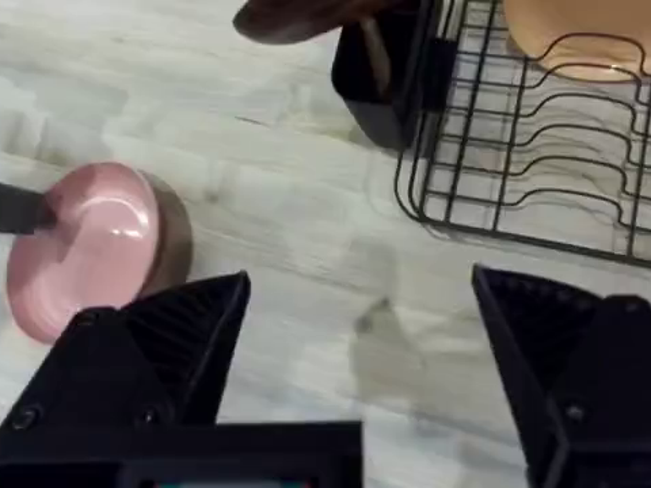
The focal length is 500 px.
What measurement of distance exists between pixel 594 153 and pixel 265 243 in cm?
30.8

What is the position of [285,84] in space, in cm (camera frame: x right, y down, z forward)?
(-3.9, -15.8, 49.3)

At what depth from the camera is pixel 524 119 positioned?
17.37 inches

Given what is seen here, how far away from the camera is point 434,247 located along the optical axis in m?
0.439

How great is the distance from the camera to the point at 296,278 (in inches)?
18.09

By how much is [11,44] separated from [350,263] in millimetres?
456

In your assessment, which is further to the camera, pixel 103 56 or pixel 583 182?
pixel 103 56

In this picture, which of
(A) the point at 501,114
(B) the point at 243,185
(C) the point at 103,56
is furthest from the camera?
(C) the point at 103,56

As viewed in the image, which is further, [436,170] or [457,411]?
[436,170]

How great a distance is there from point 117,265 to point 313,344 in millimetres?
211

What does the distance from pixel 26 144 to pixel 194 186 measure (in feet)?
0.650

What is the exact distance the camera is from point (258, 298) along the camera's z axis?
0.464 metres

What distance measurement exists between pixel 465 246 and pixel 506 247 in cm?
3.5

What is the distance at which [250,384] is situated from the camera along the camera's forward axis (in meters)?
0.454

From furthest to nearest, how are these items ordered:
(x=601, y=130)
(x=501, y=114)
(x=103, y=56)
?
(x=103, y=56) → (x=501, y=114) → (x=601, y=130)

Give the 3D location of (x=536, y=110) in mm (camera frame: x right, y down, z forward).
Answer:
(189, -120, 432)

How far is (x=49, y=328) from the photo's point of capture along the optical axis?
19.30 inches

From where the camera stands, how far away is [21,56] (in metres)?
0.561

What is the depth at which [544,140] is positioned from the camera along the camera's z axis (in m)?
0.435

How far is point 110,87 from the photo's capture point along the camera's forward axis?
53.2 cm

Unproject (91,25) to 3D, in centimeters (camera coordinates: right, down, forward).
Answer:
(-25.3, -23.8, 55.1)

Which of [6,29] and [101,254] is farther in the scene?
[6,29]

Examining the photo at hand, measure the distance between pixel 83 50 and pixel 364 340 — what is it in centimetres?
43.0
